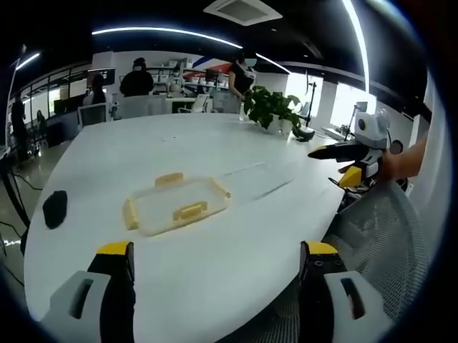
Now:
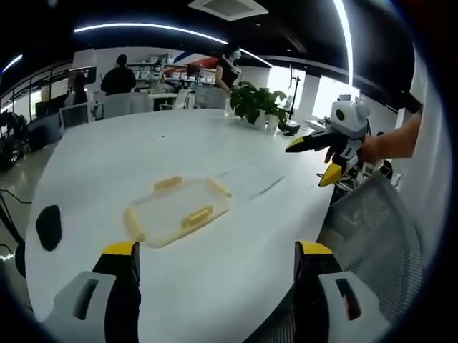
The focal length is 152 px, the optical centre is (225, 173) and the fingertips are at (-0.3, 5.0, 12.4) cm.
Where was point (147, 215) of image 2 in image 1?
[145, 207]
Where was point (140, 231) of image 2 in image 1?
[135, 220]
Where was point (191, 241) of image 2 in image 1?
[184, 234]
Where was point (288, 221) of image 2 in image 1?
[292, 224]
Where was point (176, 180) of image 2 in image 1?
[177, 176]
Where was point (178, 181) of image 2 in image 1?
[179, 178]
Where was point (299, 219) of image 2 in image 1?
[304, 222]
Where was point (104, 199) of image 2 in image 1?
[108, 190]
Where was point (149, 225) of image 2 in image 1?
[145, 215]
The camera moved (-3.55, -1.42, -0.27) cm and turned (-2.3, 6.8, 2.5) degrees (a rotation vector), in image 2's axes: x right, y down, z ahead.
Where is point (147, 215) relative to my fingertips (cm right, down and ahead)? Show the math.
In image 1: (145, 207)
Lens distortion: significant, but it mostly cancels in the depth
Corrected for the turn = (145, 207) rotated by (2.3, -6.8, -2.5) degrees = (123, 207)
Disparity in x = 123 - 147 = -24 px
Pixels from centre = 123 - 225 = -102 px
Depth = (focal length × move right - pixels from centre × move ahead) / disparity = (152 × (-3.55) - (-102) × (-0.27)) / (-24) = (-539.6 - 27.54) / (-24) = -567.14 / (-24) = 23.6 cm
Right of the camera ≈ -13.7 cm
Down from the camera ≈ 7.4 cm
From the fingertips = (right, down, depth) - fingertips = (-13.7, 7.4, 23.6) - (-0.3, 5.0, 12.4) = (-13.4, 2.4, 11.2) cm
Between the fingers? no
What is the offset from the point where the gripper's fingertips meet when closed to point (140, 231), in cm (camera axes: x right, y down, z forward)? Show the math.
In image 1: (135, 220)
Lens distortion: too large to triangulate
Depth by eye ≈ 19.9 cm
Right of the camera ≈ -13.2 cm
Down from the camera ≈ 9.2 cm
From the fingertips = (right, down, depth) - fingertips = (-13.2, 9.2, 19.9) - (-0.3, 5.0, 12.4) = (-12.9, 4.2, 7.5) cm
Between the fingers? no
